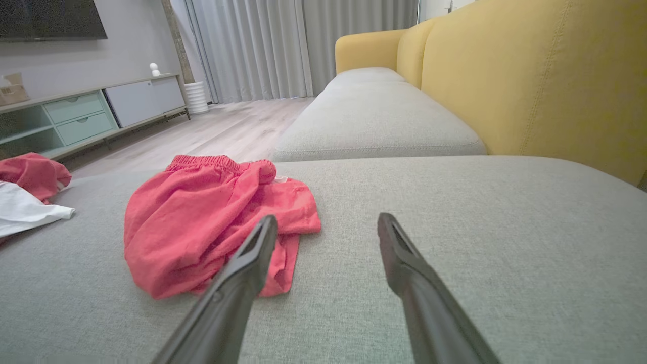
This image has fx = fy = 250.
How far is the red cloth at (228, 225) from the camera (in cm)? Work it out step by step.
True size ≈ 18.0 cm
Edge pixels: (125, 228), (320, 223)
Size in the image = √((320 − 125)² + (228 − 223)²) = 195 px
Depth = focal length × true size ÷ size in the image = 250 × 18.0 ÷ 195 = 23.1 cm
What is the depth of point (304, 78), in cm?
341.8
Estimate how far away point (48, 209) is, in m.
0.335
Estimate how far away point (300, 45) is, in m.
3.208
